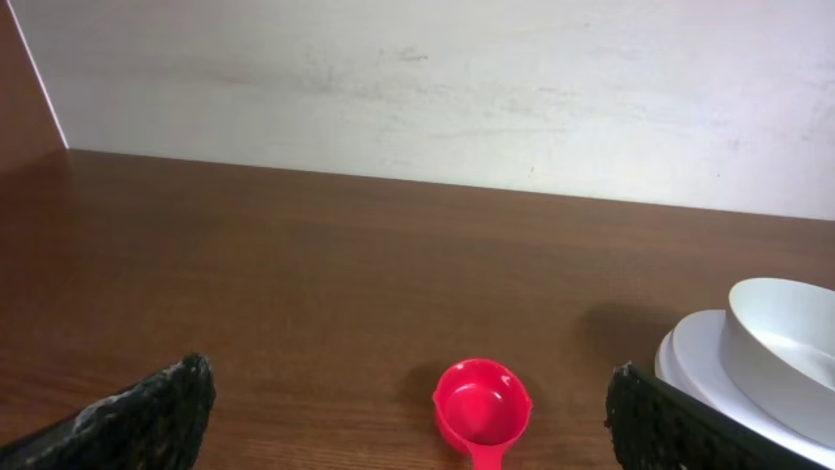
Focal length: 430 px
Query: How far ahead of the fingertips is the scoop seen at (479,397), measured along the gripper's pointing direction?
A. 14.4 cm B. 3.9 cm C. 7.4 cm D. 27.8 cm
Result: A.
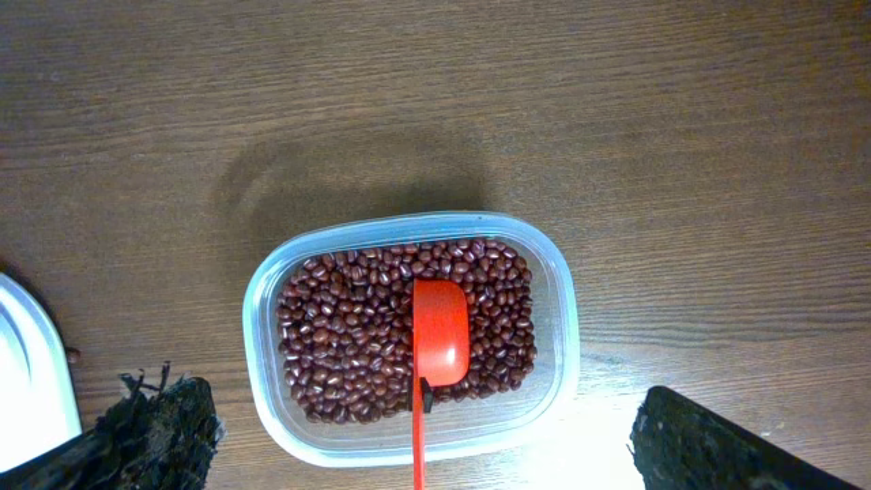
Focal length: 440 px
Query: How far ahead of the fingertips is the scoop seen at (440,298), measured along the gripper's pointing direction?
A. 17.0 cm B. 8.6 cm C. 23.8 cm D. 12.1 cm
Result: D.
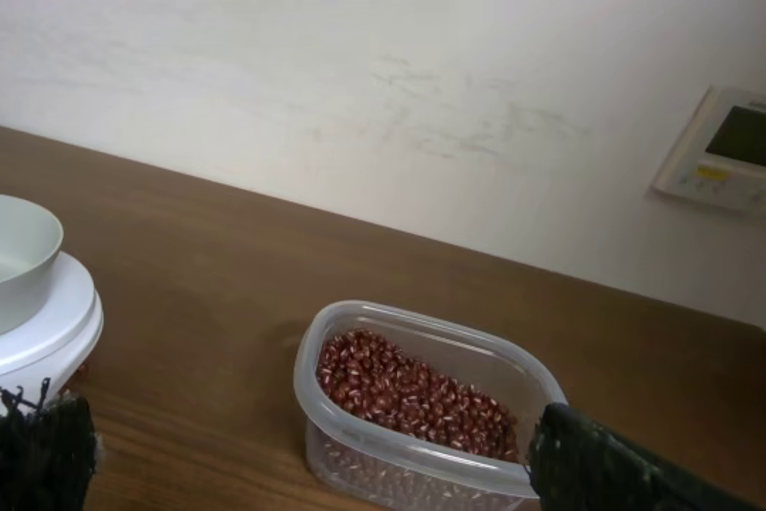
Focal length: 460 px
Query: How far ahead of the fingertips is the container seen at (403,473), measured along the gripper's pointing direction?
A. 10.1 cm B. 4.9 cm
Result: A.
